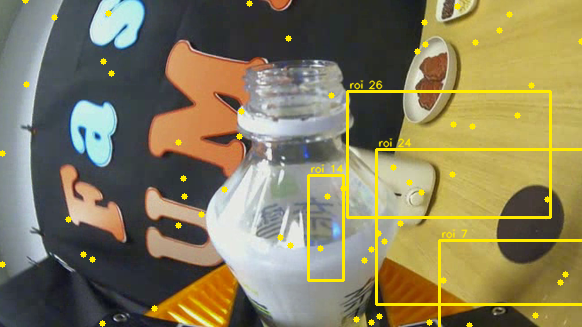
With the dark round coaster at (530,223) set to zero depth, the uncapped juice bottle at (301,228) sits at -15.7 cm.
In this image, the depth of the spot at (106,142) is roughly 76.8 cm.
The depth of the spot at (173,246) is 82.8 cm.
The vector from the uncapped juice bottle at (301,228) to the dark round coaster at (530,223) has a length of 30.7 cm.
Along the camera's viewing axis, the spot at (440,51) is 47.7 cm out.
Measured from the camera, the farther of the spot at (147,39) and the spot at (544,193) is the spot at (147,39).
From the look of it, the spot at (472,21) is 37.8 cm from the camera.
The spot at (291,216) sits 7.8 cm from the camera.
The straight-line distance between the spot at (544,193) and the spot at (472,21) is 36.3 cm.
